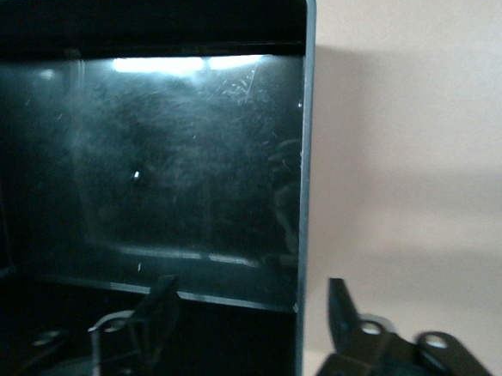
how far is the box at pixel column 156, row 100 away from the gripper tips

7.1 in

